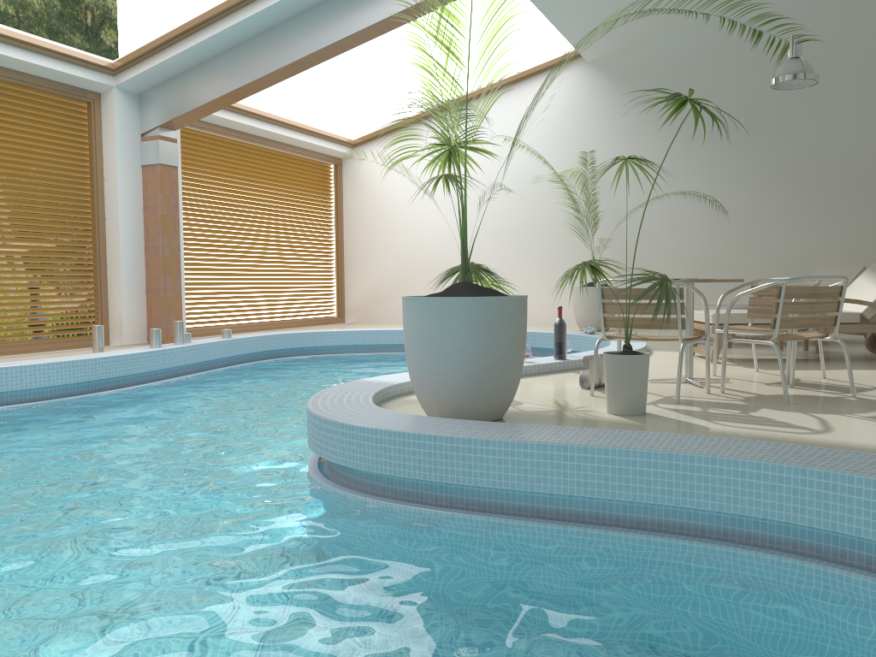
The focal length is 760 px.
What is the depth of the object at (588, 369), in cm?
515.1
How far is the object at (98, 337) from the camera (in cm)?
785.1
